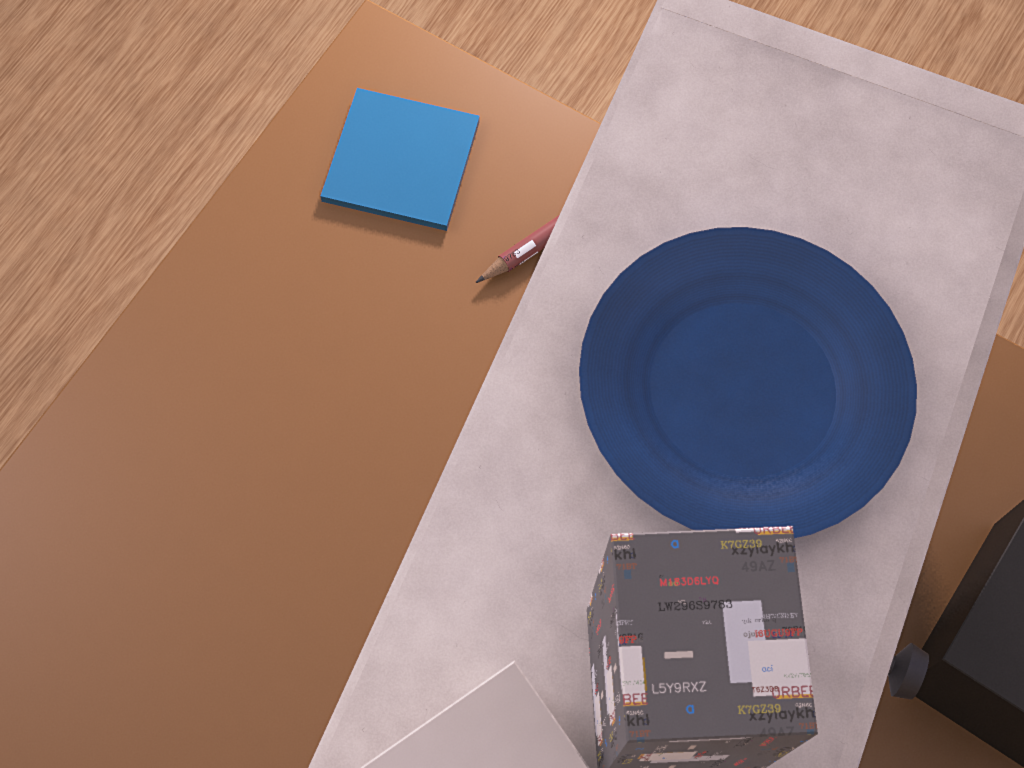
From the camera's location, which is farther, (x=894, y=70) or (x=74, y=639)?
(x=74, y=639)

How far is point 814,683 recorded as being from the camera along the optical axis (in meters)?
0.621

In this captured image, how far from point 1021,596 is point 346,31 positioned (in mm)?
650

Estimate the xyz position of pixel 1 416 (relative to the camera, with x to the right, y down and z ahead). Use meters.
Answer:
(-0.620, 0.039, 1.776)

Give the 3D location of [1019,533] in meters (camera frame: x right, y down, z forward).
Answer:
(0.316, 0.093, 0.910)

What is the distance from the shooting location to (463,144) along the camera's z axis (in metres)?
1.102

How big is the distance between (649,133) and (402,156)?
1.347ft

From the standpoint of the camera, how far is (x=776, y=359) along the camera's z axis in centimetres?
67.1

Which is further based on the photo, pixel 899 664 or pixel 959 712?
pixel 959 712

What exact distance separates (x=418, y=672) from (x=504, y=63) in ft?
4.806

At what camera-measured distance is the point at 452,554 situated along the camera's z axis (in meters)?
0.638

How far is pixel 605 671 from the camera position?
55.5 centimetres

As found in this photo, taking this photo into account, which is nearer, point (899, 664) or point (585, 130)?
point (899, 664)

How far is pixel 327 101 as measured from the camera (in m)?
1.123

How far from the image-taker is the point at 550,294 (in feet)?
2.247

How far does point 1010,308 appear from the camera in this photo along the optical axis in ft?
6.098

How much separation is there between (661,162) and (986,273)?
0.163 metres
